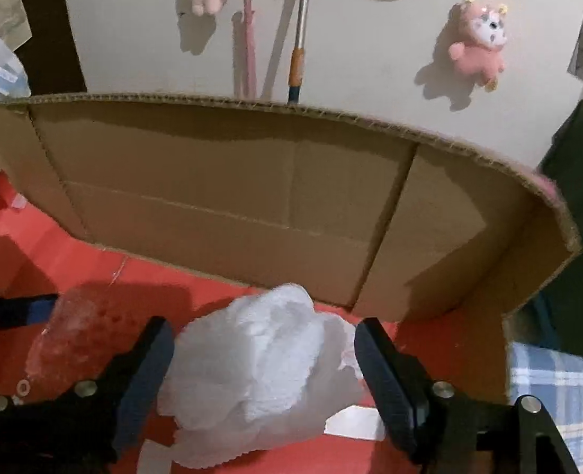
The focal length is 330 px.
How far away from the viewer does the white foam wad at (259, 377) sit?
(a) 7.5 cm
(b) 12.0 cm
(b)
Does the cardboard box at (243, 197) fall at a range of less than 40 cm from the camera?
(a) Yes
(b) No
(a)
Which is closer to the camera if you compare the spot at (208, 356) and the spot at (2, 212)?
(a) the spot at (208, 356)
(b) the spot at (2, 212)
(a)
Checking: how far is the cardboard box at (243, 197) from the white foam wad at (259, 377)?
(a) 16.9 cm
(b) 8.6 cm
(b)
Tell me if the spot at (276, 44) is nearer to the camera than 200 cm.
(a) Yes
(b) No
(a)
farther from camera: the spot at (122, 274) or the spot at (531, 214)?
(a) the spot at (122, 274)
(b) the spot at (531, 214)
(a)
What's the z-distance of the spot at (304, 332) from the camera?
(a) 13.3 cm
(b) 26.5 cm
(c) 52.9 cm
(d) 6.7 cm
(a)
